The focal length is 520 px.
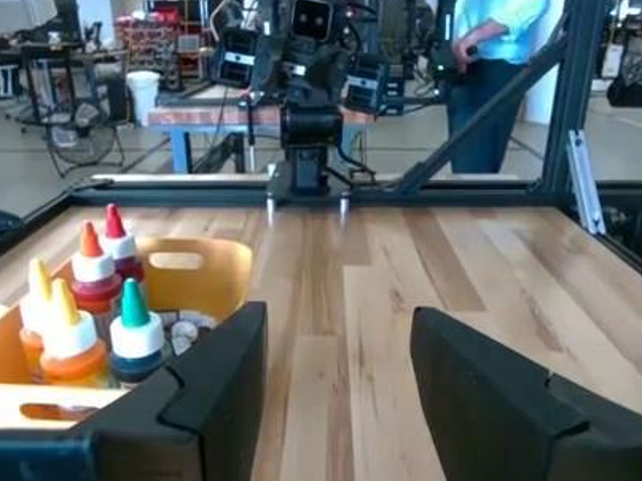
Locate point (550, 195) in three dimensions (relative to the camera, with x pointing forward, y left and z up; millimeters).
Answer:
(807, -354, 70)

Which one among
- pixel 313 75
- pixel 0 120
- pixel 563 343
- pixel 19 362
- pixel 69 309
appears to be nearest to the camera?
pixel 69 309

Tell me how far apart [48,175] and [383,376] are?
3460mm

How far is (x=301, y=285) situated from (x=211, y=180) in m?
0.38

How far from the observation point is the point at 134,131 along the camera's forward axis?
4284mm

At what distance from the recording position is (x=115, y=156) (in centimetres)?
374.2

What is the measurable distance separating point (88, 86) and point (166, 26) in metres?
0.78

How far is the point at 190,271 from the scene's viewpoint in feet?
1.46

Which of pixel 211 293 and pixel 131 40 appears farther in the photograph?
pixel 131 40

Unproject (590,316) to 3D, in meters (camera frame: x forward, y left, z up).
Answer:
(0.491, -0.253, -0.071)

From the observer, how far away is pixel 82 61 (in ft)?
12.97

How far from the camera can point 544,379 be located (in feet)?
0.24

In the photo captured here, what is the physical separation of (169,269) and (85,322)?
0.16 meters

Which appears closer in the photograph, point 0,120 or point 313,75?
point 313,75

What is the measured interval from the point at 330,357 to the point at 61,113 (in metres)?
4.28

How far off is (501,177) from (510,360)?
860mm

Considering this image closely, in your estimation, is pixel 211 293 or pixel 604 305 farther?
pixel 604 305

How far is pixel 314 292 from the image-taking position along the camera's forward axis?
53.2cm

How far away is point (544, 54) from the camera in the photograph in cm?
73.1

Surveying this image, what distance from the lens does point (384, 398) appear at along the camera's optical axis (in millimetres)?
378

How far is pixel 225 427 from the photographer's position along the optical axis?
0.211ft

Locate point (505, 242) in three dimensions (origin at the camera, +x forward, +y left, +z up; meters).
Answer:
(0.667, -0.236, -0.003)

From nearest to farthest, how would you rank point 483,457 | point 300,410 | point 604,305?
point 483,457 → point 300,410 → point 604,305
